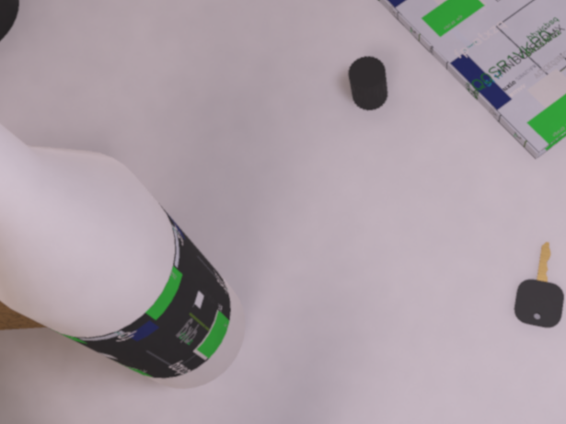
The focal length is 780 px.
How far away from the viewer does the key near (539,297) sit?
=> Around 470 mm.
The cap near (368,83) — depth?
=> Around 513 mm.
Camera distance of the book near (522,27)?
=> Around 532 mm.
